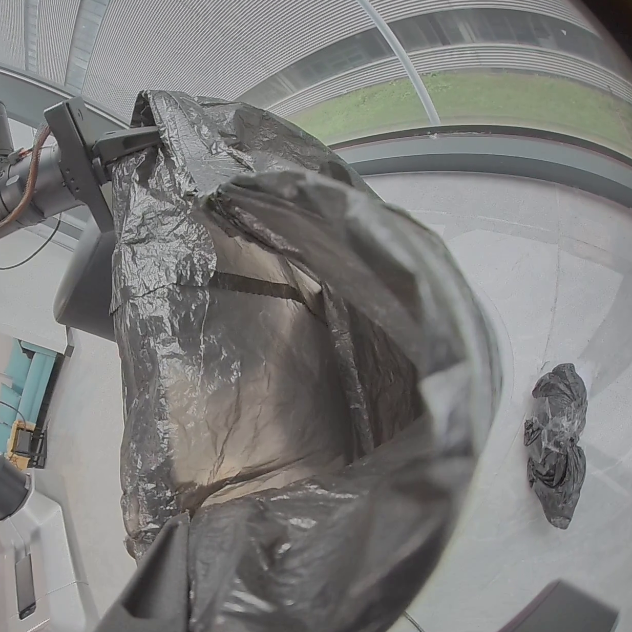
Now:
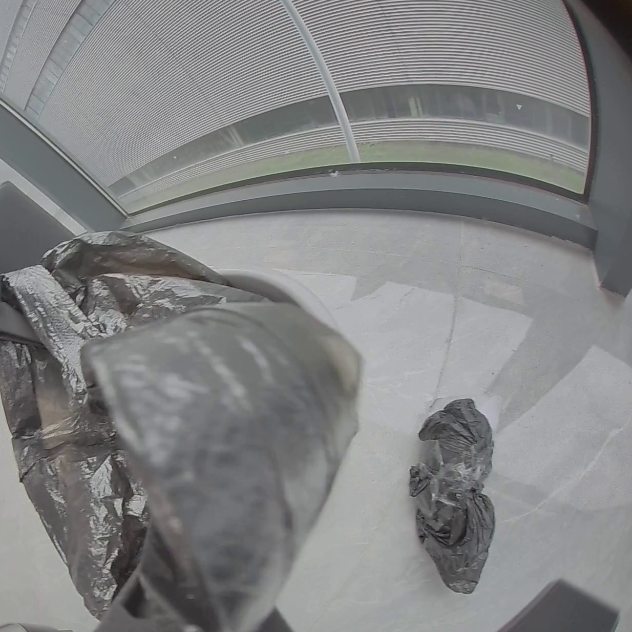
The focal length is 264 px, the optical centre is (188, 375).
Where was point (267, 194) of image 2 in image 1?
[369, 156]
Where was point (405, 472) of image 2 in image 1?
[520, 425]
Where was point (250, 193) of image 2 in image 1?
[351, 156]
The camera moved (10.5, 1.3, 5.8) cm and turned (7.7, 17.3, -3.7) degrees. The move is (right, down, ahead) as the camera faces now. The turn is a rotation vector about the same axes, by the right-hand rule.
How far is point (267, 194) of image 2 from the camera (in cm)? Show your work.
In image 1: (369, 156)
Lens distortion: too large to triangulate
Depth by eye ~ 51.9 cm
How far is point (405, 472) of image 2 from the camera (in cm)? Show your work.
In image 1: (520, 425)
Lens distortion: too large to triangulate
Depth by eye ~ 24.1 cm
